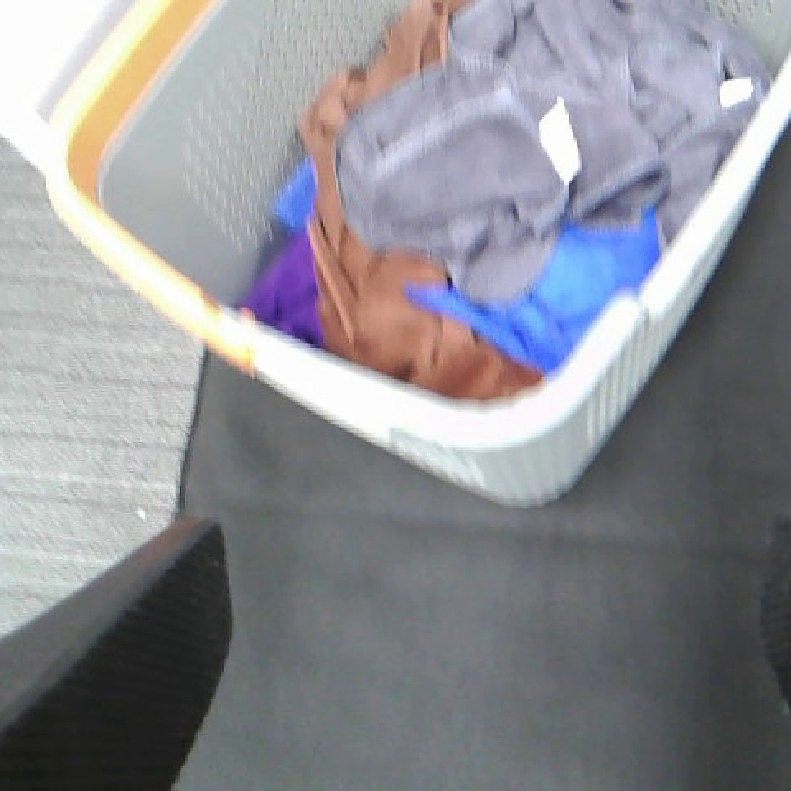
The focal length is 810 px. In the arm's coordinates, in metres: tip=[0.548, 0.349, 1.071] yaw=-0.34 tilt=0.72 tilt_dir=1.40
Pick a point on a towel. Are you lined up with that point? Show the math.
Towel: at (463, 165)
Spot straight below the gripper: (571, 631)
Offset right in the image ~ -0.043 m
Offset up in the image ~ 0.215 m
Image right, in the arm's axes = (cos(yaw), sin(yaw)) = (cos(-0.34), sin(-0.34)) = (0.943, -0.333)
Image up, in the arm's axes = (-sin(yaw), cos(yaw)) = (0.333, 0.943)
Move = offset right * image right + offset up * image up = -0.043 * (0.943, -0.333) + 0.215 * (0.333, 0.943) = (0.031, 0.217) m
Target = tip + move = (0.548, 0.349) + (0.031, 0.217) = (0.579, 0.566) m
Length of the move = sqrt(0.031**2 + 0.217**2) = 0.219 m
Lined up (within 0.02 m)? 0.219 >= 0.02, so no
